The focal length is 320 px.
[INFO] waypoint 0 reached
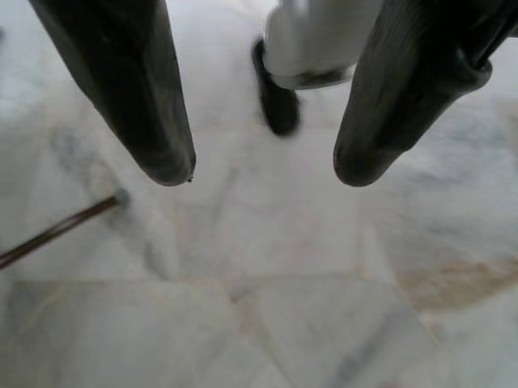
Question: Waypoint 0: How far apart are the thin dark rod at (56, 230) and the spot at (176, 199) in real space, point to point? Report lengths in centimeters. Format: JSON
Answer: {"estimate_cm": 22.8}

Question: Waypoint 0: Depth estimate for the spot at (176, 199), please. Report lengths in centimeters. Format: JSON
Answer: {"estimate_cm": 65.3}

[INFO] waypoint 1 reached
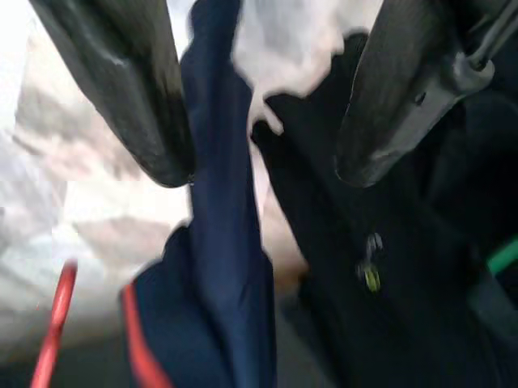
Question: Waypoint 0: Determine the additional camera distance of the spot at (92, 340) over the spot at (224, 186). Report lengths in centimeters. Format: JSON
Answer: {"estimate_cm": 17.0}

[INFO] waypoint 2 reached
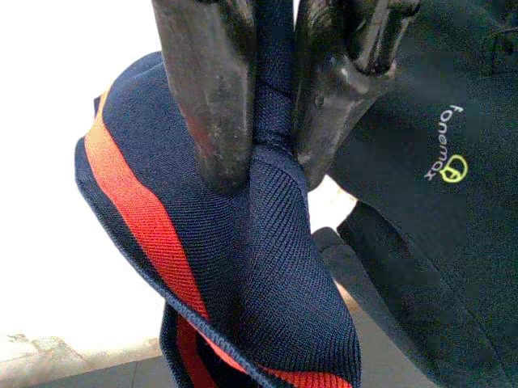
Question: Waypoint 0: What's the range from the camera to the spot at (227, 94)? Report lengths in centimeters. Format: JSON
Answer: {"estimate_cm": 63.2}

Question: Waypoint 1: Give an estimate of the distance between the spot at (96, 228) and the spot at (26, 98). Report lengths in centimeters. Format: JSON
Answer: {"estimate_cm": 41.9}

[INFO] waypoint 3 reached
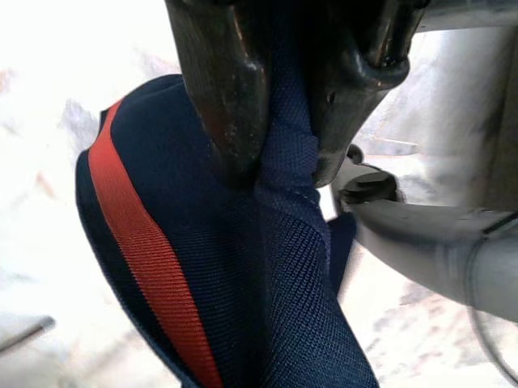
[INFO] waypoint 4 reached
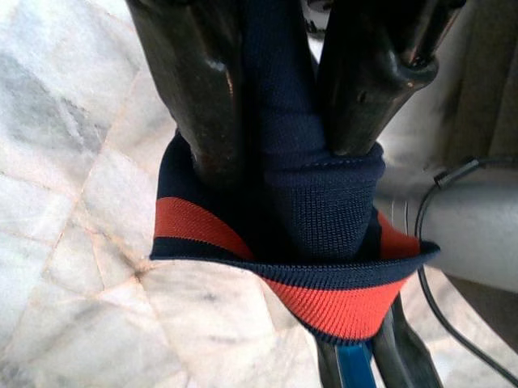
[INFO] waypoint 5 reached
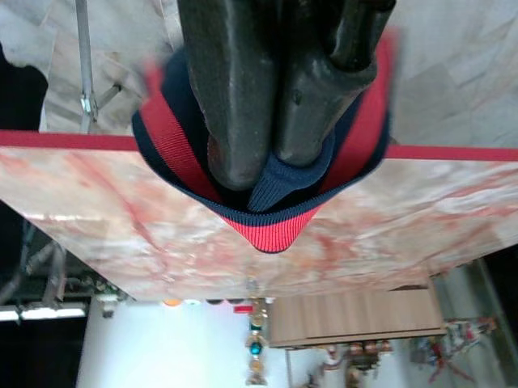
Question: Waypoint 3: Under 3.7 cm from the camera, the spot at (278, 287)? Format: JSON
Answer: {"estimate": false}

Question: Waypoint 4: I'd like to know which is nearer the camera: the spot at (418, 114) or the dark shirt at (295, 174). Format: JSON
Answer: {"estimate": "dark shirt at (295, 174)"}

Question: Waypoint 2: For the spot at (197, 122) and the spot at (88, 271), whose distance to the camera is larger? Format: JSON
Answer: {"estimate": "spot at (88, 271)"}

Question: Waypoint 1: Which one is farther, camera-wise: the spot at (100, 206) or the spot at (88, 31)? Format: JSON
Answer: {"estimate": "spot at (100, 206)"}

